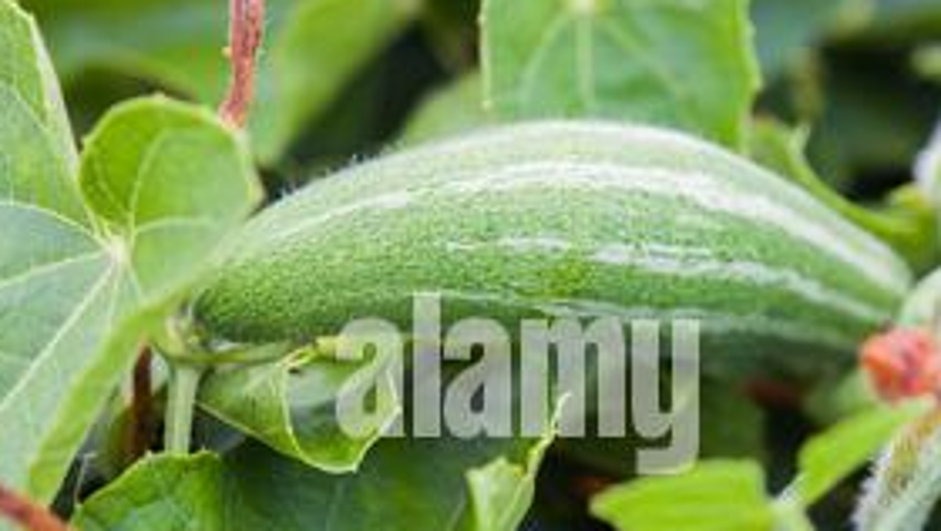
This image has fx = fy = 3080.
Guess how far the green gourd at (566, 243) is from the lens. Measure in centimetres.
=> 39.9 cm
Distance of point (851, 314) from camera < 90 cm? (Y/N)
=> Y
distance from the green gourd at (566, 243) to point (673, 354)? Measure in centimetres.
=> 2.9 cm
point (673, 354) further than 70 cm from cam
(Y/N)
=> N
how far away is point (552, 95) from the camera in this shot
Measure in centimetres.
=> 45.4 cm
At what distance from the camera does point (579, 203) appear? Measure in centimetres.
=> 40.1 cm
